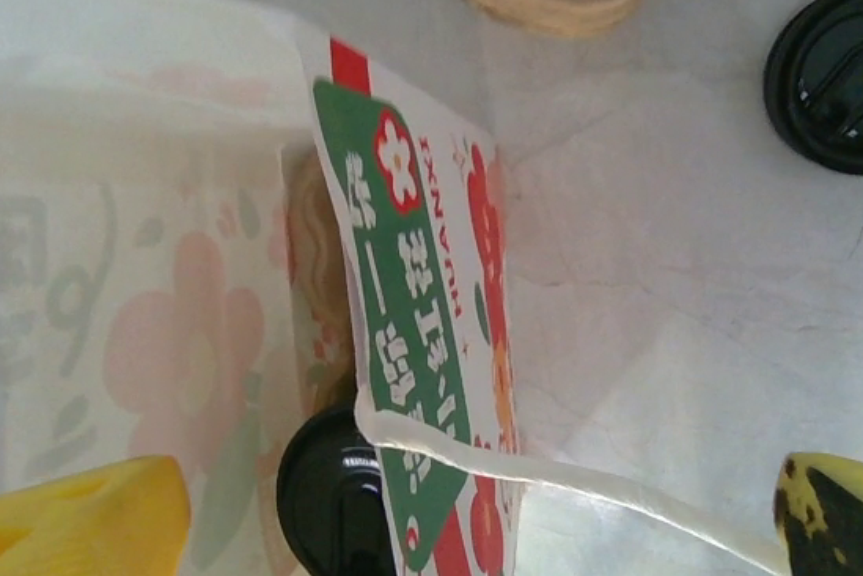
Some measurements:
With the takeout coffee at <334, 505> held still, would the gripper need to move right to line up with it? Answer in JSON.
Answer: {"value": false}
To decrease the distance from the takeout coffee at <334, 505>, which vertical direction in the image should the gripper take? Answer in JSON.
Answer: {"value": "down"}
